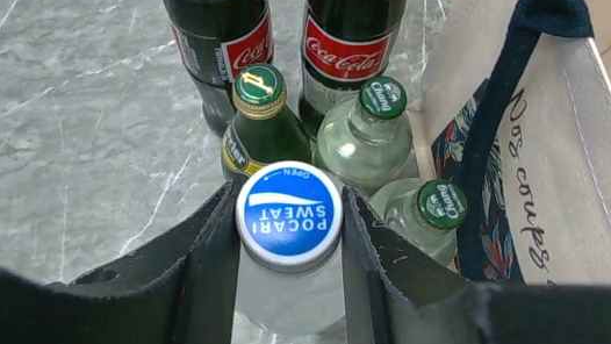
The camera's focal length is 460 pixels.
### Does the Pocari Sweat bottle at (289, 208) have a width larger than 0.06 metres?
no

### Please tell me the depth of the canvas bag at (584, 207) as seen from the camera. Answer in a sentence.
The distance from the camera to the canvas bag at (584, 207) is 0.174 metres.

